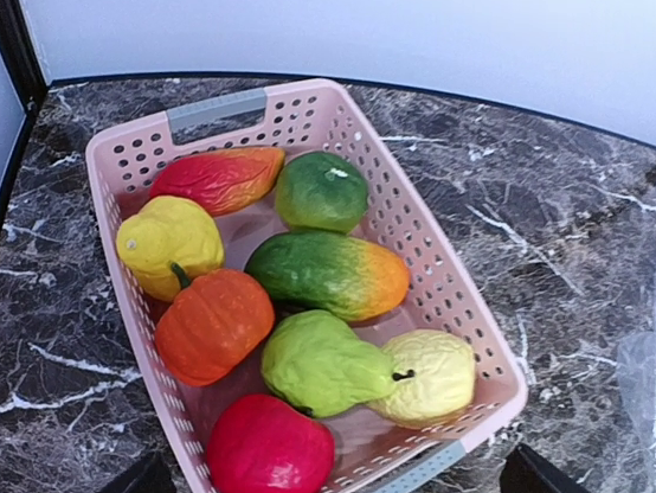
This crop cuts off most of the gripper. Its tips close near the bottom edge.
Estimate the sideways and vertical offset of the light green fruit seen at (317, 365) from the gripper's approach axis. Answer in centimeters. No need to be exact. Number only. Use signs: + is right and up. [-1, -6]
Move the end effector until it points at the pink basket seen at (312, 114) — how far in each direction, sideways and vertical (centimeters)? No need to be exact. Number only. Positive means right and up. [-2, 7]
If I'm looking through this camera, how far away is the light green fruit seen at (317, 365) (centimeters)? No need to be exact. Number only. 23
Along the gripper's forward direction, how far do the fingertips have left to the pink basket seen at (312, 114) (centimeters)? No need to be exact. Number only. 30
